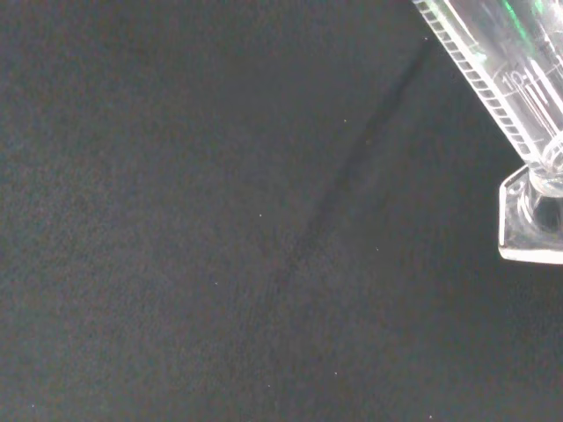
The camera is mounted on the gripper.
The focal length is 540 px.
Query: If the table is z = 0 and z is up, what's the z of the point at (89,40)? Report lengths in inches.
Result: Around 0.0 inches
